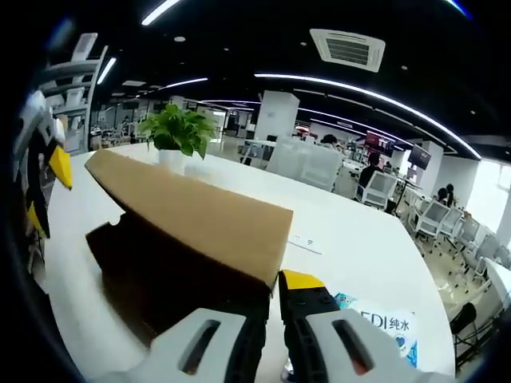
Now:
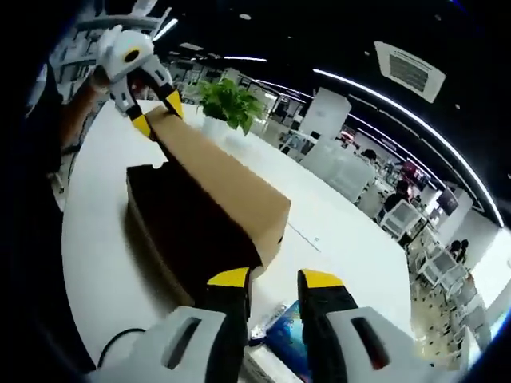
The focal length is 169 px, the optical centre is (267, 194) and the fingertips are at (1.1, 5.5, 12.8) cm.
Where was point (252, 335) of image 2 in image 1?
[283, 375]
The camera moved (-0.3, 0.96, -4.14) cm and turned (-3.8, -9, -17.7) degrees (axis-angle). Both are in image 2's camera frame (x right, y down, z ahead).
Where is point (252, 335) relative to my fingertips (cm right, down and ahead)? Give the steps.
Same point in image 1: (283, 375)
Lens distortion: too large to triangulate
Depth ≈ 19.1 cm
Right of the camera ≈ -2.3 cm
Down from the camera ≈ 21.9 cm
From the fingertips = (right, down, depth) - fingertips = (-2.3, 21.9, 19.1) - (1.1, 5.5, 12.8) = (-3.4, 16.4, 6.3) cm
Between the fingers? no
